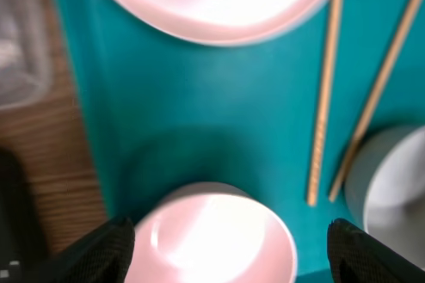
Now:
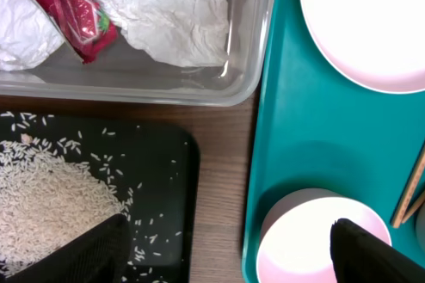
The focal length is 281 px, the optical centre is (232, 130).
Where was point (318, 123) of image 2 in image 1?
[175, 103]
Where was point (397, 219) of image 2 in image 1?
[311, 194]
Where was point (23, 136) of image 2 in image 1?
out of view
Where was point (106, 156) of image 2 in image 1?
out of view
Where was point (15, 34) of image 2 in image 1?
out of view
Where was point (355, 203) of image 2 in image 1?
[225, 196]
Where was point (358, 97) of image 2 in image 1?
[216, 59]
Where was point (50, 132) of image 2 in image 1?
out of view
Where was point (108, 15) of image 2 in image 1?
out of view
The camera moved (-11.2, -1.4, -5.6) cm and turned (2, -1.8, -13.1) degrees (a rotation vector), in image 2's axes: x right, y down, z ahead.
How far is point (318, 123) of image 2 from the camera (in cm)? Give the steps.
Same point in image 1: (175, 103)
Lens distortion: small
Corrected for the turn = (175, 103) rotated by (-2, 1.8, 13.1) degrees = (191, 102)
Shift in x = 191 − 318 = -127 px
Pixels from centre = 191 − 232 = -41 px
Depth = (focal length × move right − pixels from centre × move ahead) / shift = (281 × (-11.2) − (-41) × (-5.6)) / (-127) = (-3147.2 − 229.6) / (-127) = -3376.8 / (-127) = 26.6 cm
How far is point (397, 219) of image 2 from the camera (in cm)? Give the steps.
Same point in image 1: (311, 194)
Lens distortion: small
Corrected for the turn = (311, 194) rotated by (-2, 1.8, 13.1) degrees = (303, 223)
Shift in x = 303 − 397 = -94 px
Pixels from centre = 303 − 232 = 71 px
Depth = (focal length × move right − pixels from centre × move ahead) / shift = (281 × (-11.2) − 71 × (-5.6)) / (-94) = (-3147.2 − (-397.6)) / (-94) = -2749.6 / (-94) = 29.3 cm
